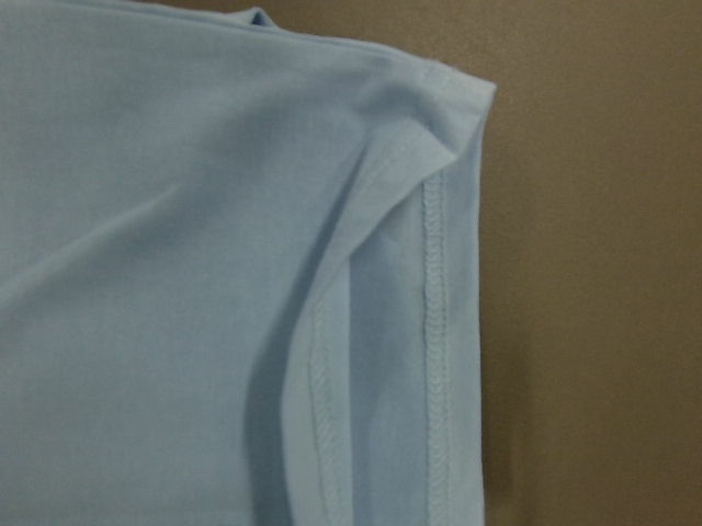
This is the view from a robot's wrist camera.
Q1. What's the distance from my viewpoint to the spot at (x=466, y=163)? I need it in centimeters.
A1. ~16.4 centimeters

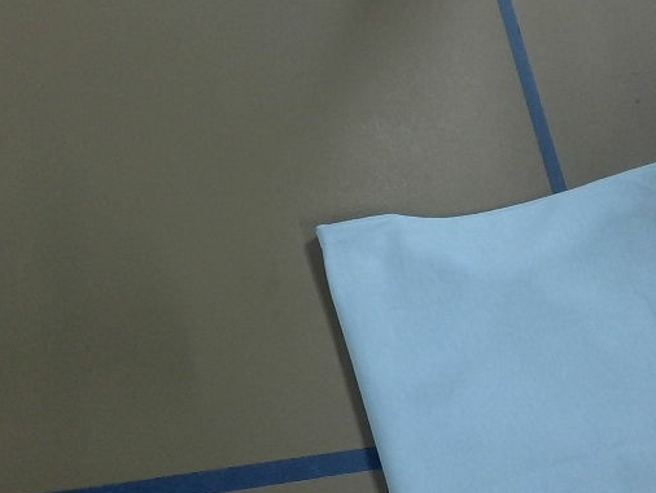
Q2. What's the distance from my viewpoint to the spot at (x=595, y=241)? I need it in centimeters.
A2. ~34.8 centimeters

